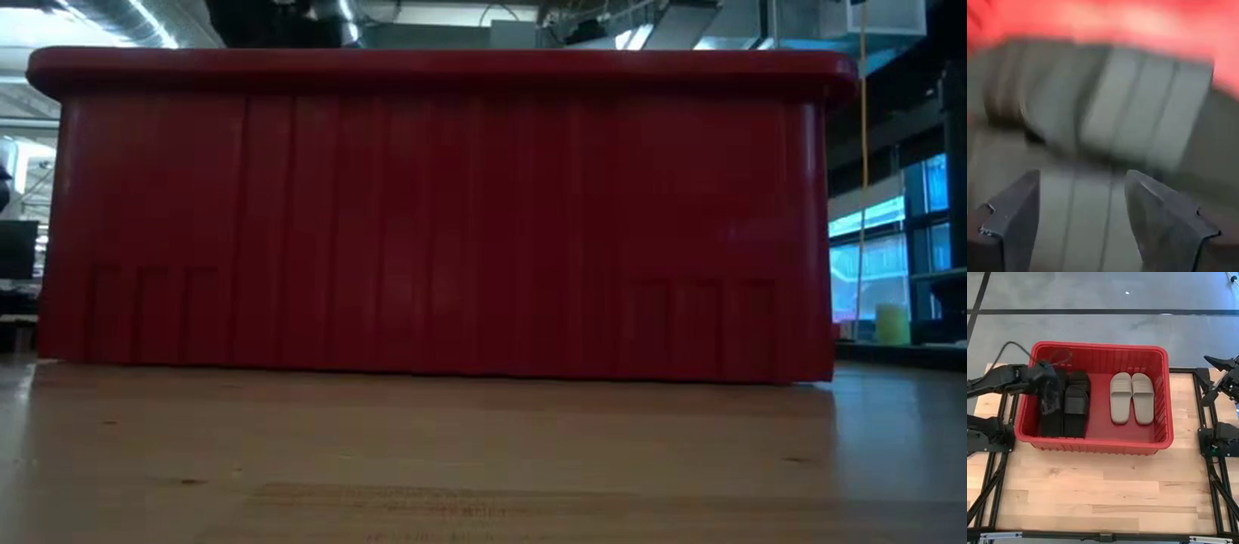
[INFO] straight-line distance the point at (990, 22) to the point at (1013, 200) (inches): 12.4
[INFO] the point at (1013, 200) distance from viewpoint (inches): 2.8
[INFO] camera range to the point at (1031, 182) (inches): 3.4
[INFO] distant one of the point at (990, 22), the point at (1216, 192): point at (990, 22)
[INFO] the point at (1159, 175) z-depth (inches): 8.0
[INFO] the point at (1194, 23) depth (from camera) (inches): 13.0
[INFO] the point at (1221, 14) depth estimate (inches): 13.0
